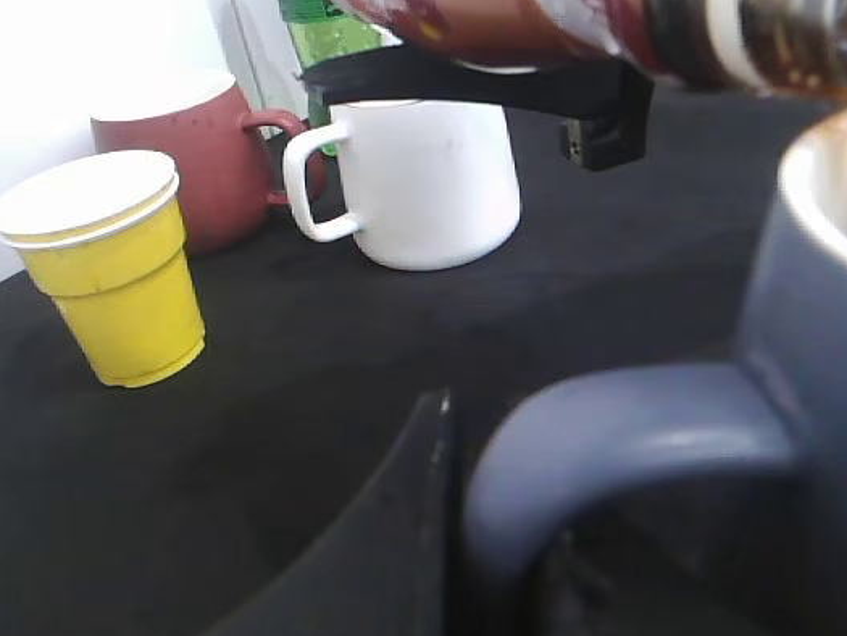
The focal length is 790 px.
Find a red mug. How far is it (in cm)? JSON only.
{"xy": [189, 147], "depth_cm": 41.0}
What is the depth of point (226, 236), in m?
0.429
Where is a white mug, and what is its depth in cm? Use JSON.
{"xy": [423, 179], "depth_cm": 35.4}
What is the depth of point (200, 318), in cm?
35.5
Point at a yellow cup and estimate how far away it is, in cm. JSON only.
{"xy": [116, 260], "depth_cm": 30.8}
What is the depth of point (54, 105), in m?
0.469
